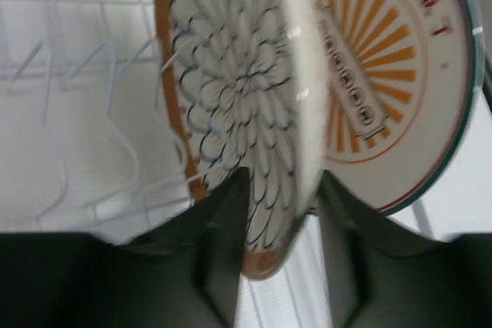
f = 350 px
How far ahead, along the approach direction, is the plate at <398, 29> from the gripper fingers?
0.092 metres
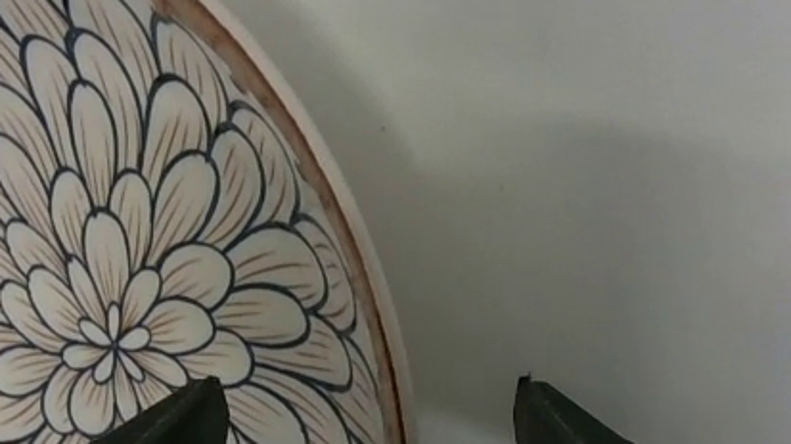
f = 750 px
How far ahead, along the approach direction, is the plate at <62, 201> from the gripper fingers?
0.057 metres
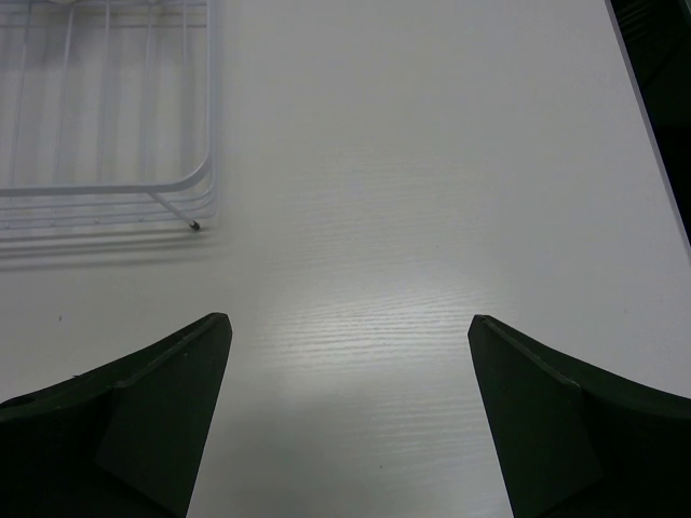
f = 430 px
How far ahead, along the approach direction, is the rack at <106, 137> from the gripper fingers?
0.218 metres
